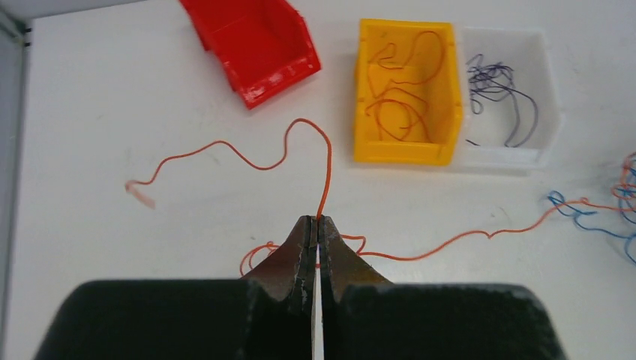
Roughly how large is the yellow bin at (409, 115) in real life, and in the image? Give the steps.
True span ≈ 18.3 cm
Opposite edges: (405, 162), (412, 22)
Apparent span = √((412 − 405)² + (162 − 22)²) = 140 px
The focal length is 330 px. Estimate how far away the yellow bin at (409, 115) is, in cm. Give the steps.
Distance = focal length × true span / apparent span = 330 × 18.3 / 140 = 43.1 cm
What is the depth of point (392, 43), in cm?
44.0
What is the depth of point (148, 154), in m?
0.444
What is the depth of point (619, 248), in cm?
39.3
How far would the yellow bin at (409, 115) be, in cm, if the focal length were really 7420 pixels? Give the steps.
Distance = focal length × true span / apparent span = 7420 × 18.3 / 140 = 969.9 cm
